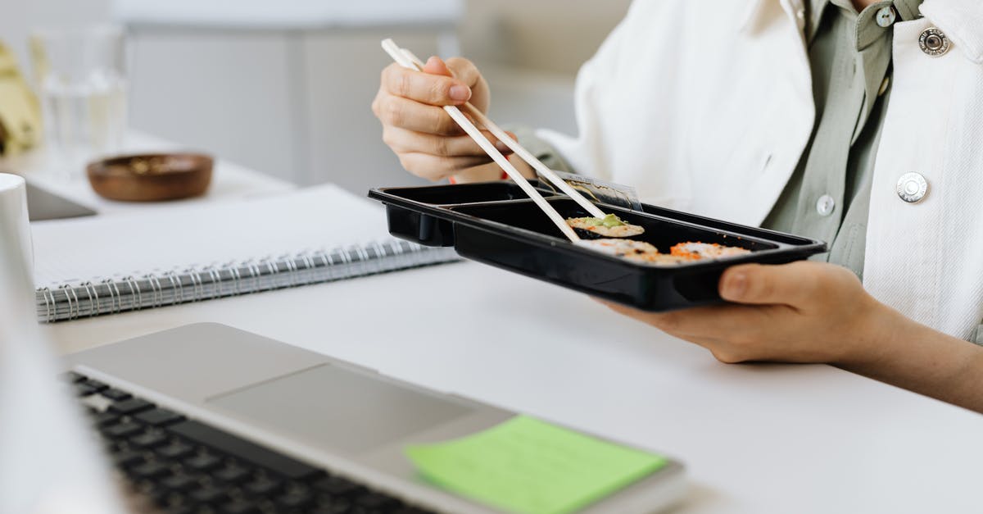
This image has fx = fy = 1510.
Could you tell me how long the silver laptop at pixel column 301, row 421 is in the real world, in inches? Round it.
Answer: 11 in
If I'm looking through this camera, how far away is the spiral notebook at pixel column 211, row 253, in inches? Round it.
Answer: 39 in
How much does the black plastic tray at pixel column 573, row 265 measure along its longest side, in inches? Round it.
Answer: 10 in
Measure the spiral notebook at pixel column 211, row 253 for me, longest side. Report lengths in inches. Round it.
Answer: 11 in
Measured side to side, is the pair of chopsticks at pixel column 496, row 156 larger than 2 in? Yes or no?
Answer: no
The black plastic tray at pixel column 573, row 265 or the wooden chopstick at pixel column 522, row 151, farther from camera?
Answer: the wooden chopstick
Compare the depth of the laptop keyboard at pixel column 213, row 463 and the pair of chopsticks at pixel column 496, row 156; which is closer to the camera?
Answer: the laptop keyboard
